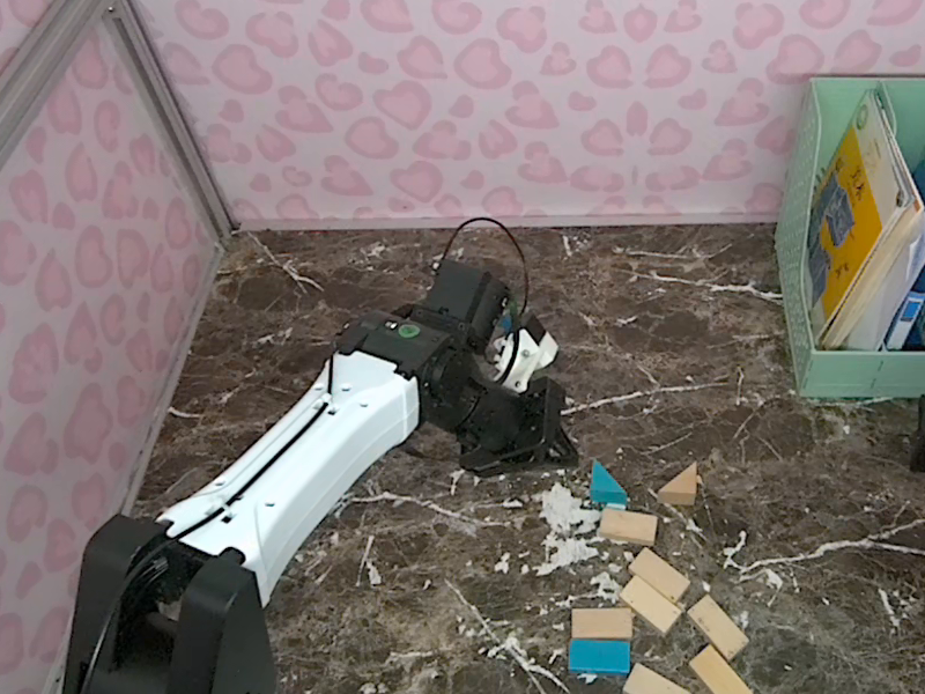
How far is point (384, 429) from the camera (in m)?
0.578
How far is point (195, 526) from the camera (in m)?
0.462
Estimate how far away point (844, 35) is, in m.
1.056
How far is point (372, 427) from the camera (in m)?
0.560
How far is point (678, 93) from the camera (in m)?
1.111
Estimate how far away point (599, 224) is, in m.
1.242
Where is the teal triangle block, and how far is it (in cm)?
(607, 489), 94.9 cm
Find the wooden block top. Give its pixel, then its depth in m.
(616, 525), 0.934 m
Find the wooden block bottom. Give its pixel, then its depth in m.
(656, 692), 0.827 m
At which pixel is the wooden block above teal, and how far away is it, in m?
(587, 624), 0.865 m
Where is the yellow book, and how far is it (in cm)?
(864, 200), 98.6 cm
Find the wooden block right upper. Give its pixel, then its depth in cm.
(711, 618), 86.9 cm
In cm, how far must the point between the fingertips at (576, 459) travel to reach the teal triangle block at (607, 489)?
14.4
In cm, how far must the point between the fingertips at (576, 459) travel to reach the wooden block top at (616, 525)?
15.2
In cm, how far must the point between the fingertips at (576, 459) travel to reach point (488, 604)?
19.7
